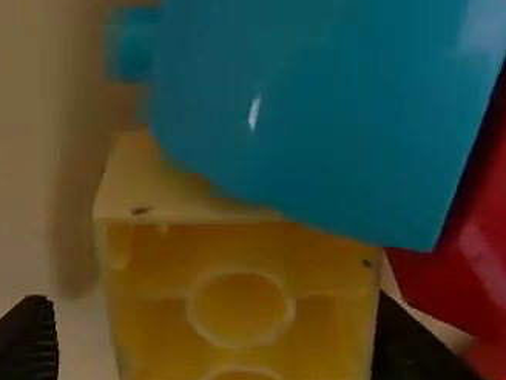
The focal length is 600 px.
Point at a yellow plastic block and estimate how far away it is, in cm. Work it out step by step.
Pixel: (244, 308)
Edge pixels: (110, 301), (377, 301)
Span in the image = 377 - 110 = 267 px
True span ~ 3.2 cm
Distance = focal length * true span / span in the image = 600 * 3.2 / 267 = 7.2 cm
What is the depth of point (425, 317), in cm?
10.1
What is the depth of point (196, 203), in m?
0.068
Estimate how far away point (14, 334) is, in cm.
7.6
